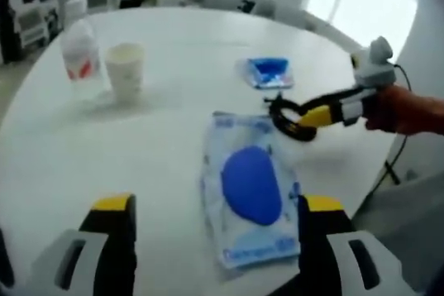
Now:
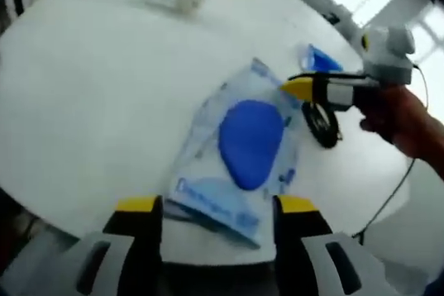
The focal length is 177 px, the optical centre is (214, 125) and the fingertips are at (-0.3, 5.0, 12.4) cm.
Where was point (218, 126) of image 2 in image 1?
[223, 195]
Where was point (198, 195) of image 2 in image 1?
[243, 253]
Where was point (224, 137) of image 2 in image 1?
[232, 199]
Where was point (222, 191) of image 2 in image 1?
[255, 238]
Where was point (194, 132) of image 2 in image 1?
[209, 212]
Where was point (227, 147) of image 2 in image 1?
[239, 205]
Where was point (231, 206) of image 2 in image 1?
[268, 242]
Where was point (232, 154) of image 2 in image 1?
[246, 207]
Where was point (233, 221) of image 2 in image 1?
[276, 251]
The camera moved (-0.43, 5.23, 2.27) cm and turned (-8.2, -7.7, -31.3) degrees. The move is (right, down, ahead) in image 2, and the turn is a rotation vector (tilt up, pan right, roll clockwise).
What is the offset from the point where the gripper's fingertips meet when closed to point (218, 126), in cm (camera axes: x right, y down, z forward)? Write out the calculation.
Match in image 1: (223, 195)
Lens distortion: too large to triangulate
Estimated depth ≈ 17.6 cm
Right of the camera = (x − centre x) × depth / focal length = (218 − 214) × 17.6 / 177 = 0.4 cm
Down from the camera = (y − centre y) × depth / focal length = (126 − 125) × 17.6 / 177 = 0.1 cm
Offset = (right, down, depth) − fingertips = (0.4, 0.1, 17.6) − (-0.3, 5.0, 12.4) = (0.7, -4.9, 5.2) cm
Would the fingertips close on that exact spot? no
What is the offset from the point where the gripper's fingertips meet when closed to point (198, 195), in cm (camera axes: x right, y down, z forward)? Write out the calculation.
Match in image 1: (243, 253)
Lens distortion: too large to triangulate
Estimated depth ≈ 13.6 cm
Right of the camera ≈ -1.3 cm
Down from the camera ≈ 5.7 cm
Offset = (right, down, depth) − fingertips = (-1.3, 5.7, 13.6) − (-0.3, 5.0, 12.4) = (-1.0, 0.7, 1.2) cm
Would the fingertips close on that exact spot? maybe
